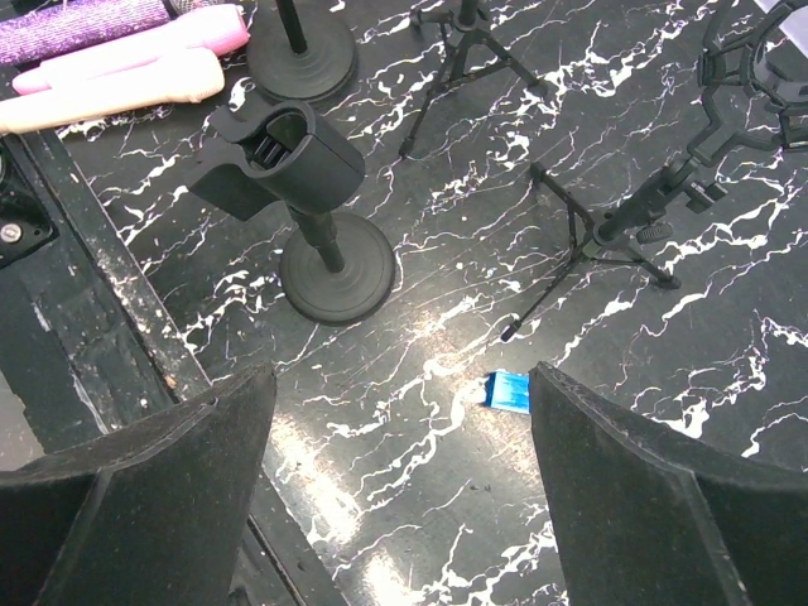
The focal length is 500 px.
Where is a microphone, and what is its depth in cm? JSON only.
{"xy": [215, 28], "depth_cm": 48.2}
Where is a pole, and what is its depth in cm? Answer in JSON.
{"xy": [291, 28], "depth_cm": 46.4}
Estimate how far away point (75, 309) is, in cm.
47.2
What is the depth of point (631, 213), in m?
0.342
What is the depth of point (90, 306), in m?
0.474
